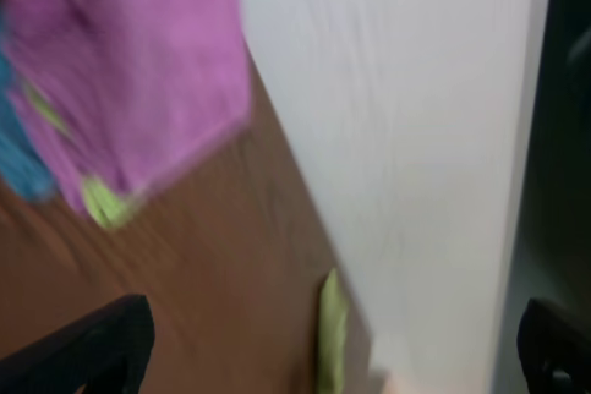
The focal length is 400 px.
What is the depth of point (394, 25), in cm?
50.9
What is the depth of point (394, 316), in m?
1.12
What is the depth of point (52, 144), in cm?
23.7
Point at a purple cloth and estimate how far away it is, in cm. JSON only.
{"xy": [126, 44], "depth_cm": 20.9}
